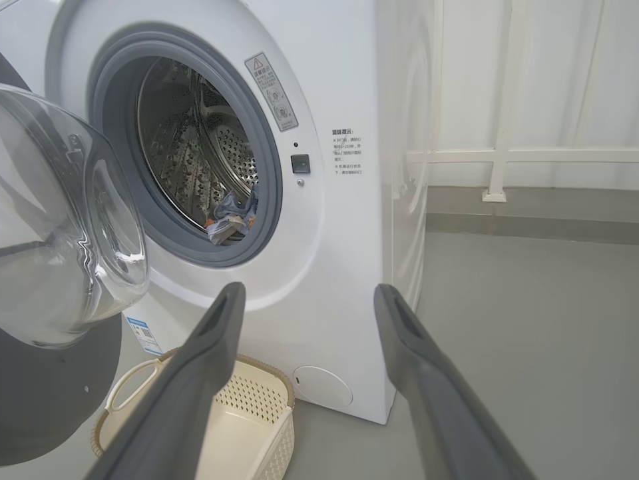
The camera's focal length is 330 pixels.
<question>For my depth test, please say which of the spot at pixel (52,245) and the spot at pixel (212,181) is the farther object.</question>
<answer>spot at pixel (212,181)</answer>
<question>How far would I have to move to get from the spot at pixel (375,29) to the spot at pixel (477,315) in a straight line (m)? Digits only.</question>
<answer>0.716</answer>
<question>Compute the depth difference, the spot at pixel (96,59) minus the spot at pixel (375,29). In m, please. Digits only.</question>
<answer>0.142</answer>
<question>How much distance separates the camera from the spot at pixel (299,283) (m)? Digits only.</question>
<answer>0.465</answer>
<question>Guess how far the spot at pixel (599,456) is from the lens. In m, please. Digits only.</question>
<answer>0.491</answer>
<question>Depth estimate for the spot at pixel (477,315), please. In m, please. Digits only.</question>
<answer>0.815</answer>
